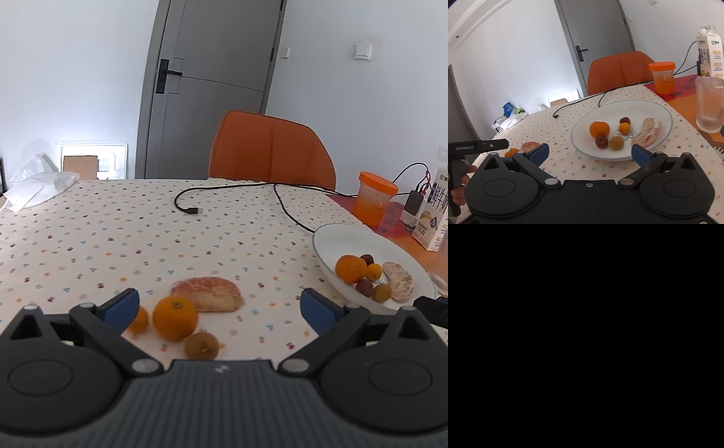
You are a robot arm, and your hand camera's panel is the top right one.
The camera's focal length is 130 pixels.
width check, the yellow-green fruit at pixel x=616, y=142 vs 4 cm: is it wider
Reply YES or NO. NO.
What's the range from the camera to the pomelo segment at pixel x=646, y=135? 20.8 cm.
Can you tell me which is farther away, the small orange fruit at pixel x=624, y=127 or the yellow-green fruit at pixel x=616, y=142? The small orange fruit.
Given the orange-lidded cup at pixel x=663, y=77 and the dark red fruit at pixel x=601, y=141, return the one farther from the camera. The orange-lidded cup.
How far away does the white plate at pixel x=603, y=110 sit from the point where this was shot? 34.0 cm.
